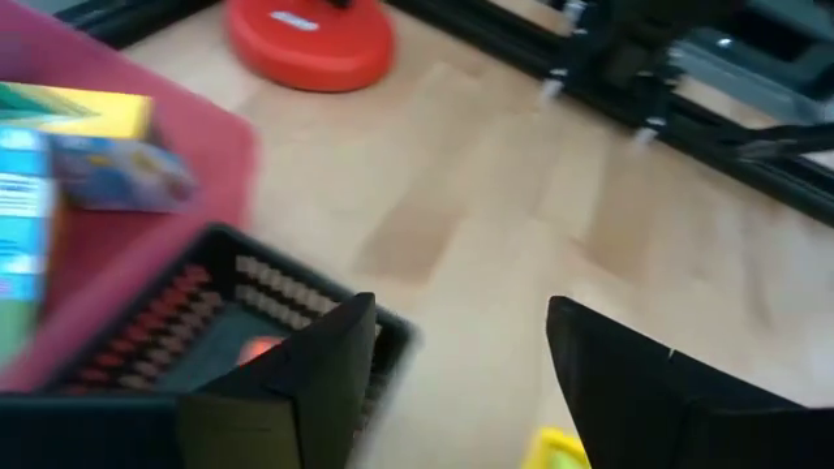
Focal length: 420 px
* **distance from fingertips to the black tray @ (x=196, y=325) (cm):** 16.5
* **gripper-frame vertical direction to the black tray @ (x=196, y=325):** down
